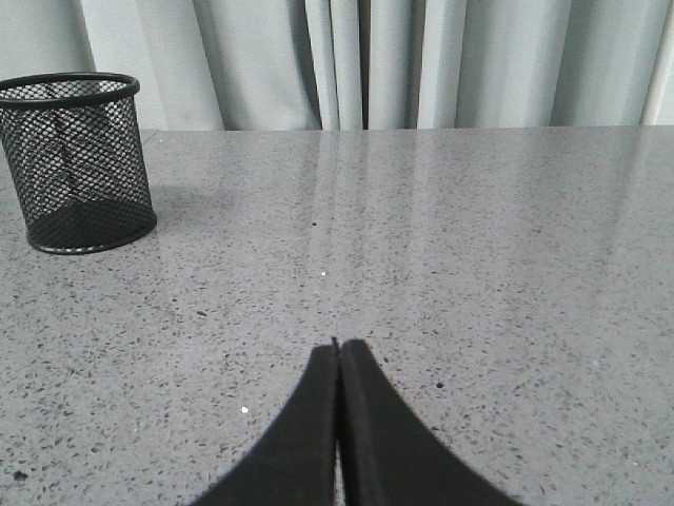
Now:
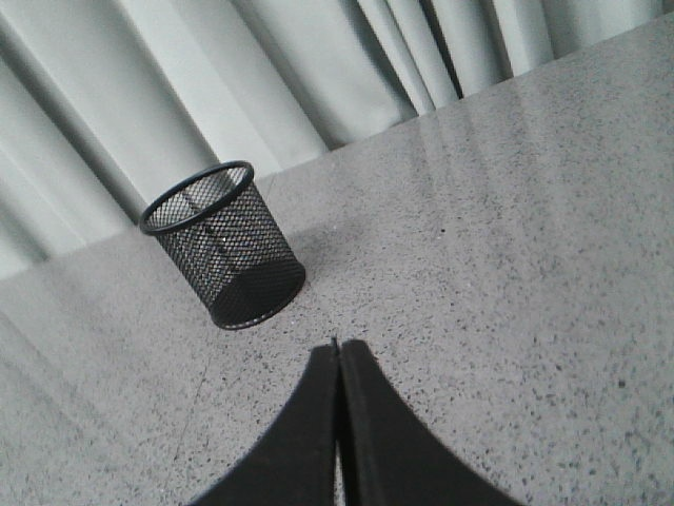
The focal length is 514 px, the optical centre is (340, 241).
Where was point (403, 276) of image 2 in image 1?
[261, 251]
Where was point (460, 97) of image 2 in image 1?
[365, 128]
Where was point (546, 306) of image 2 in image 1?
[390, 307]
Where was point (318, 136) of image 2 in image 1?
[218, 112]
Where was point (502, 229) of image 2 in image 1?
[370, 237]
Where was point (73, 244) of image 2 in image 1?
out of view
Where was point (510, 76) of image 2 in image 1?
[413, 127]
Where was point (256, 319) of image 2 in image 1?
[80, 249]
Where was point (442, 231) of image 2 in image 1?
[313, 224]
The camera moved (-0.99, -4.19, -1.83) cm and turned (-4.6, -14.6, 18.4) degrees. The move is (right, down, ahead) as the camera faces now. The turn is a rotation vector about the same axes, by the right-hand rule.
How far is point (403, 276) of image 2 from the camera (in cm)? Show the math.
Same point in image 1: (261, 251)
Lens distortion: small
Corrected for the turn = (261, 251) rotated by (4.6, 14.6, -18.4) degrees = (391, 214)
Parallax in y = 214 − 276 = -62 px
Pixels from centre = 214 − 241 = -27 px
Depth = (focal length × move down − pixels from centre × move ahead) ÷ parallax = (514 × (-4.19) − (-27) × (-1.83)) ÷ (-62) = (-2153.66 − 49.41) ÷ (-62) = -2203.07 ÷ (-62) = 35.5 cm
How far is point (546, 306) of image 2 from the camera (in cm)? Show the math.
Same point in image 1: (390, 307)
Lens distortion: small
Corrected for the turn = (390, 307) rotated by (4.6, 14.6, -18.4) degrees = (539, 227)
Parallax in y = 227 − 306 = -79 px
Pixels from centre = 227 − 241 = -14 px
Depth = (focal length × move down − pixels from centre × move ahead) ÷ parallax = (514 × (-4.19) − (-14) × (-1.83)) ÷ (-79) = (-2153.66 − 25.62) ÷ (-79) = -2179.28 ÷ (-79) = 27.6 cm
